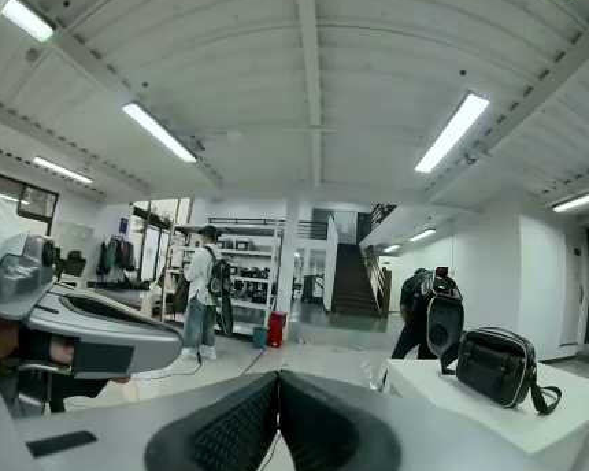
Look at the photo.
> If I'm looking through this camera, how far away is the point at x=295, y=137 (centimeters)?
261
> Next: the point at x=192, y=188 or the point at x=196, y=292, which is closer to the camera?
point at x=196, y=292
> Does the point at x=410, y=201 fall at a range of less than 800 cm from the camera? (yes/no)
yes
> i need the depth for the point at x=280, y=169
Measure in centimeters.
342
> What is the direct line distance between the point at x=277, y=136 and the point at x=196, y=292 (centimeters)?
220
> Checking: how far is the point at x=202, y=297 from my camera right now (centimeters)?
222
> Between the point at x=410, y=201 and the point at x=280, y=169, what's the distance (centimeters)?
232
